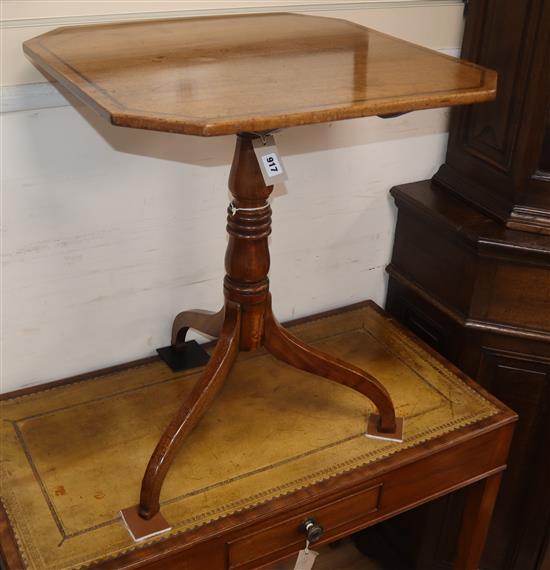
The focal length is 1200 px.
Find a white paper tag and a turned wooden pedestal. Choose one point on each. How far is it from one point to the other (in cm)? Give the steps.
White paper tag: pixel (269, 160), depth ~ 200.7 cm
Turned wooden pedestal: pixel (248, 329), depth ~ 215.5 cm
Gap in the image plane ~ 29.0 cm
Depth gap = 215.5 - 200.7 = 14.8 cm
Total distance = sqrt(gap in the image plane**2 + depth gap**2) = sqrt(29.0**2 + 14.8**2) = 32.6 cm
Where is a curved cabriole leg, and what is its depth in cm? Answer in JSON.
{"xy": [184, 427], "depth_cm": 207.4}
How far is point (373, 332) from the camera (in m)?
2.620
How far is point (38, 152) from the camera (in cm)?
218.9
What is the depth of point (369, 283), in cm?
277.2
